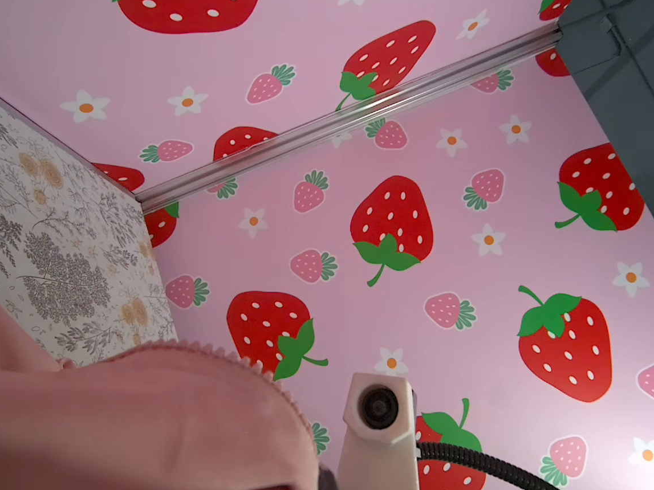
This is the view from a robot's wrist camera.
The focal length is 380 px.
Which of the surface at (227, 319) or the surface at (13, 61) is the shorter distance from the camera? The surface at (13, 61).
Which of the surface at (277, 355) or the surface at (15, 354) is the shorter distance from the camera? The surface at (15, 354).
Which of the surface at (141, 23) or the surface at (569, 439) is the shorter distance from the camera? The surface at (141, 23).
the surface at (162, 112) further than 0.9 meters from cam No.
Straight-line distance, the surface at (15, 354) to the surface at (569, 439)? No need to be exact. Approx. 0.81 meters.
